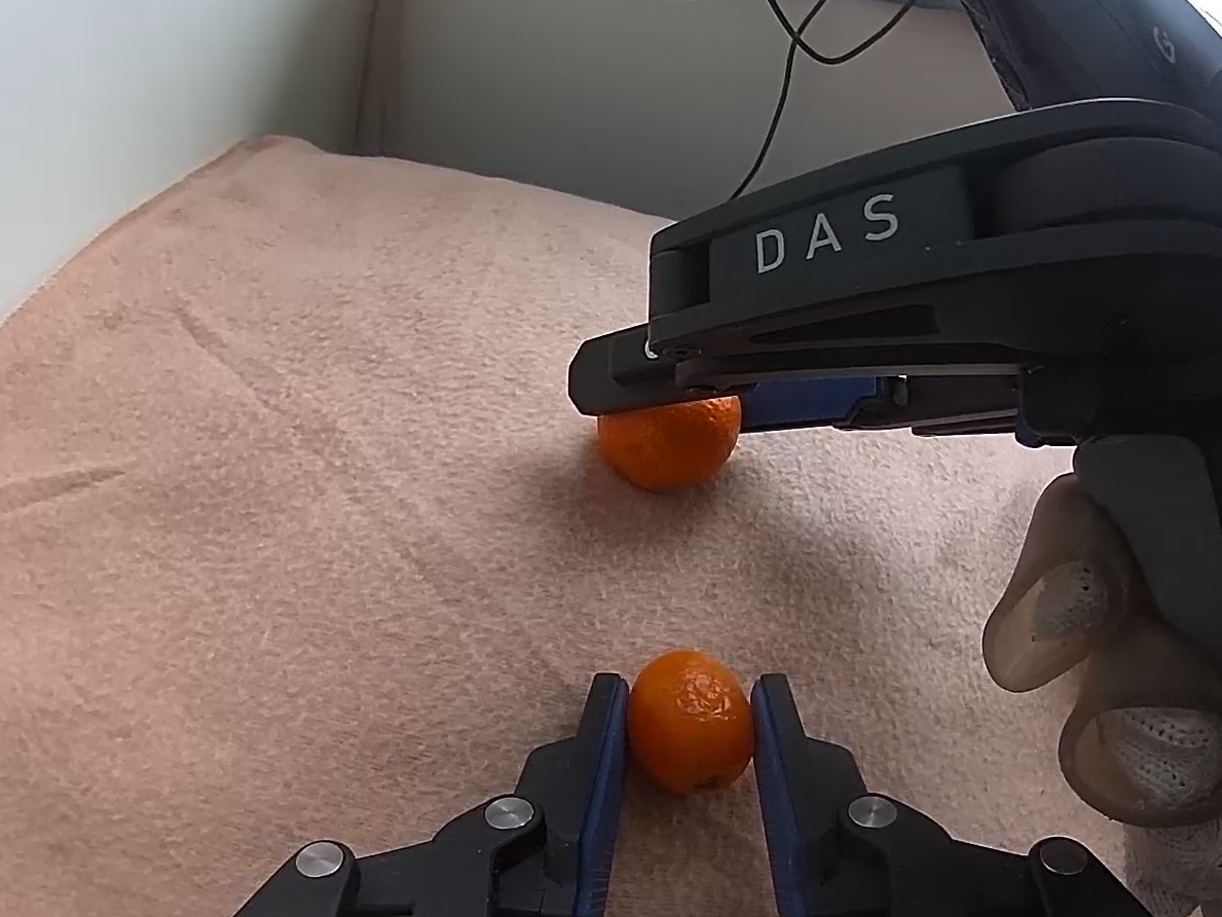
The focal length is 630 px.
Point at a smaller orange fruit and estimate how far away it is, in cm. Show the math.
Position in the image: (689, 707)
Edge pixels: (678, 649), (698, 791)
Size in pixels = √((698 - 678)² + (791 - 649)²) = 143 px
Physical size ≈ 2.7 cm
Depth = focal length × physical size / size in pixels = 630 × 2.7 / 143 = 11.9 cm
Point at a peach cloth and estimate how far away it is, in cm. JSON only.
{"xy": [260, 540], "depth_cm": 11.5}
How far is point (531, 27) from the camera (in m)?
0.286
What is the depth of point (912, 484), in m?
0.201
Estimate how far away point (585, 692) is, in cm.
12.3
